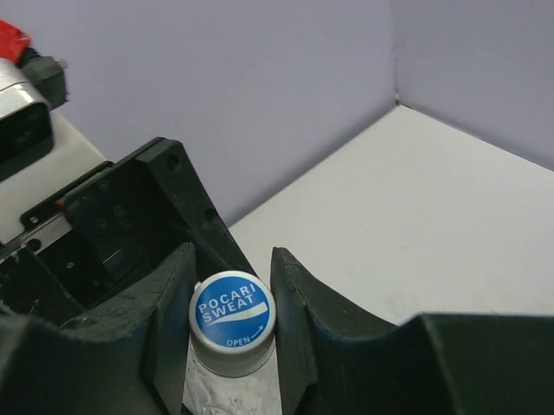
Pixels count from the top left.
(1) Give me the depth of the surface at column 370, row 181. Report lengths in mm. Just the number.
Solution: 800
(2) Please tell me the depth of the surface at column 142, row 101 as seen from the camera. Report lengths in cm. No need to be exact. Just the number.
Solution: 58
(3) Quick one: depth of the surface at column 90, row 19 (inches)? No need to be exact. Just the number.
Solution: 19
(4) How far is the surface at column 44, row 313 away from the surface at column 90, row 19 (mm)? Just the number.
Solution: 476
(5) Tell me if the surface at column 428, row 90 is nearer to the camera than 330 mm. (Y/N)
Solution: N
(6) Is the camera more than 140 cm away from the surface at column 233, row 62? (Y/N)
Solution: N
